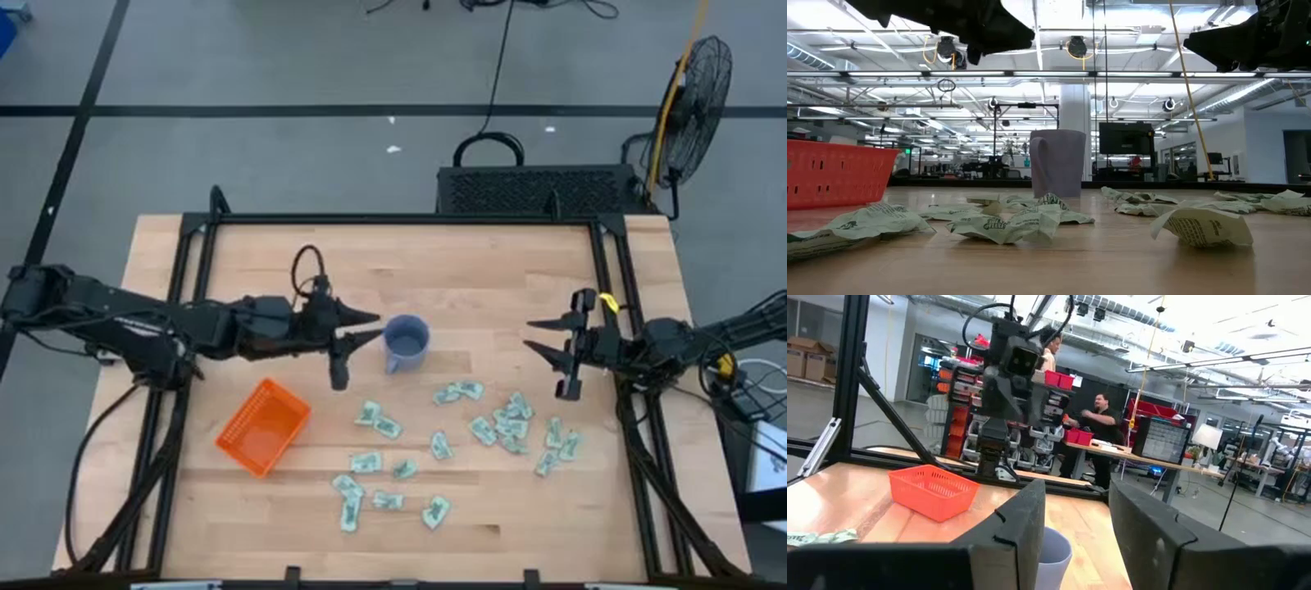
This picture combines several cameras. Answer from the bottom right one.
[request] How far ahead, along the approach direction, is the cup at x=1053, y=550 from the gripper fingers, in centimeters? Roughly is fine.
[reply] 18
